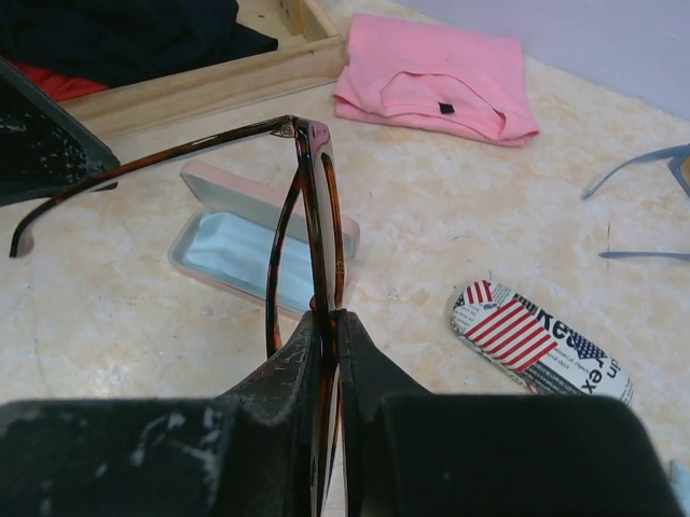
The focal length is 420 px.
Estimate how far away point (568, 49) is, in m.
0.568
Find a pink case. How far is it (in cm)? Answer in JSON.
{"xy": [221, 191], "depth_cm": 35.8}
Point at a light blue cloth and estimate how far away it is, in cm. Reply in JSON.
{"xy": [229, 250], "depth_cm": 40.4}
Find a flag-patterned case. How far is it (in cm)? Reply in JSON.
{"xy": [530, 345], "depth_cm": 35.3}
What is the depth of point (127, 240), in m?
0.406
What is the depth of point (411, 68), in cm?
52.2
